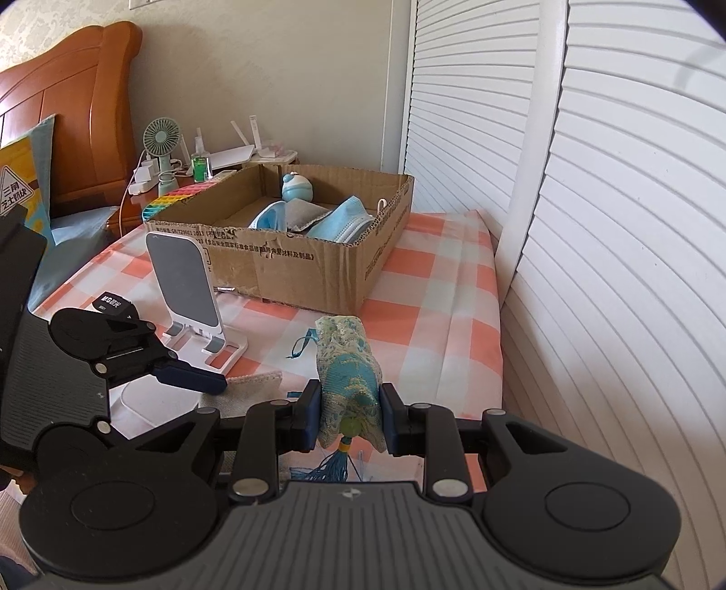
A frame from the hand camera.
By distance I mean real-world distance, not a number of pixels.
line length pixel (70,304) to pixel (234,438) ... 41.5 cm
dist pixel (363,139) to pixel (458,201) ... 54.2 cm
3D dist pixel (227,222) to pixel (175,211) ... 9.5 cm
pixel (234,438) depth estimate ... 8.5 cm
